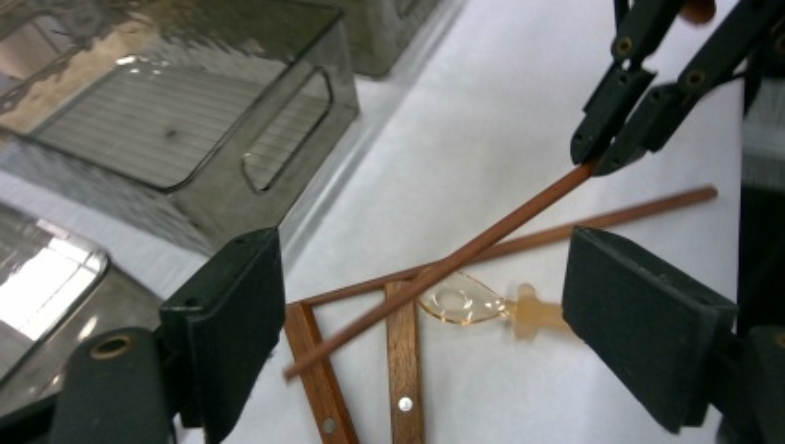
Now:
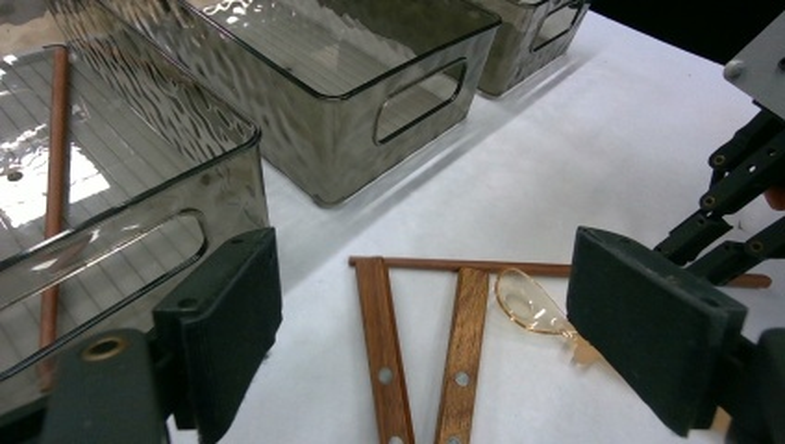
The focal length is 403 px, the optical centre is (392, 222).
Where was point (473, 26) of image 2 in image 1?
[317, 27]
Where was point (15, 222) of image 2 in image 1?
out of view
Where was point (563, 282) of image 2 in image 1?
[492, 255]
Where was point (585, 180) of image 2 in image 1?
[495, 132]
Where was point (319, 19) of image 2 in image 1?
[189, 63]
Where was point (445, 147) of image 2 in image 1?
[346, 153]
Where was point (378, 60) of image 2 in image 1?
[258, 83]
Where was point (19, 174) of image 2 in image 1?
out of view
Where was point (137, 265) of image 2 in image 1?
hidden
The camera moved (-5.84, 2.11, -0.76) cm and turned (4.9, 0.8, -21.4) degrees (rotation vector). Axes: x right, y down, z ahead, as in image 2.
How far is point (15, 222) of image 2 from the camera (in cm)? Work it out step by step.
Same point in image 1: out of view, so can't triangulate
Depth ≈ 20.1 cm
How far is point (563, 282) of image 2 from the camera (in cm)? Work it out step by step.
Same point in image 1: (492, 255)
Lens distortion: small
Without the rotation = (492, 255) rotated by (-4.9, -0.8, 21.4) degrees = (462, 323)
Shift in x = 462 - 563 = -101 px
Pixels from centre = 462 - 392 = 70 px
Depth = (focal length × move right - pixels from centre × move ahead) / shift = (403 × (-5.84) - 70 × (-0.76)) / (-101) = (-2353.52 - (-53.2)) / (-101) = -2300.32 / (-101) = 22.8 cm
